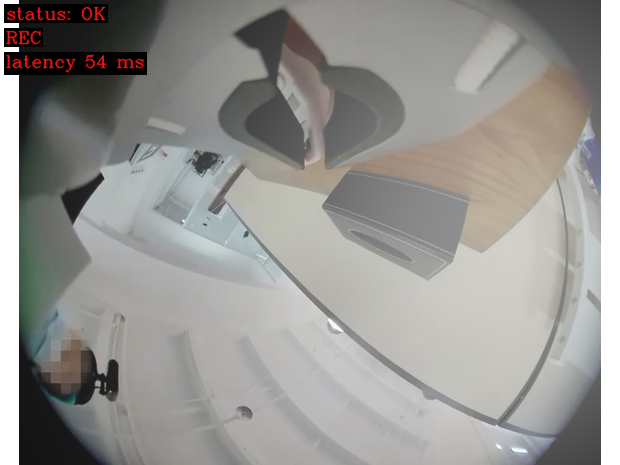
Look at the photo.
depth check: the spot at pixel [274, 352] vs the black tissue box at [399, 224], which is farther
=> The spot at pixel [274, 352]
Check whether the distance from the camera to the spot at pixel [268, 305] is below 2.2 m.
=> No
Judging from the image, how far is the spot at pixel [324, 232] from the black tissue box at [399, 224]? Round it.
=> About 0.23 m
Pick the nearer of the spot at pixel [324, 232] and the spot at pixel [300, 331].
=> The spot at pixel [324, 232]
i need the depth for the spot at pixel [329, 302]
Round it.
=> About 0.28 m
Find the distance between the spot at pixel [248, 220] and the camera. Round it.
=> About 0.63 m
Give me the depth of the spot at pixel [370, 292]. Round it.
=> About 0.25 m
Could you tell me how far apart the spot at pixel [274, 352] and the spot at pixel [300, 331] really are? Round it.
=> About 1.23 m
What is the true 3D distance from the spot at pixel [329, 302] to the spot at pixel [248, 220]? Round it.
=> About 0.54 m
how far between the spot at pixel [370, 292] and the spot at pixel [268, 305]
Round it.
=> About 3.51 m
